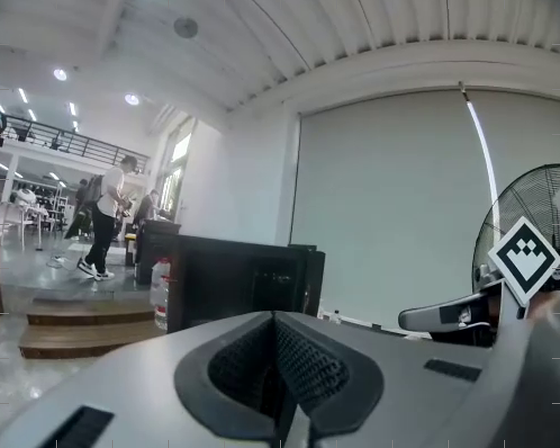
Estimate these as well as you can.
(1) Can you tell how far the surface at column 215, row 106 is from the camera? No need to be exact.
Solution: 2.6 metres.
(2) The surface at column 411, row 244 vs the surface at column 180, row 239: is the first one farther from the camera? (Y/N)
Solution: Y.
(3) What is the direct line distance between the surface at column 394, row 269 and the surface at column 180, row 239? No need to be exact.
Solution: Around 1.6 metres.
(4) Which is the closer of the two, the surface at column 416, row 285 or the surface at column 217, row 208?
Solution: Closer: the surface at column 416, row 285
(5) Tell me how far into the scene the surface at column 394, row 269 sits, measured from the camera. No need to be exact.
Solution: That's 1.3 metres.
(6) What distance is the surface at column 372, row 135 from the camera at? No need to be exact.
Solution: It's 1.6 metres away.
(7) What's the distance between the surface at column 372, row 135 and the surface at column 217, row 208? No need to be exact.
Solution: roughly 2.3 metres
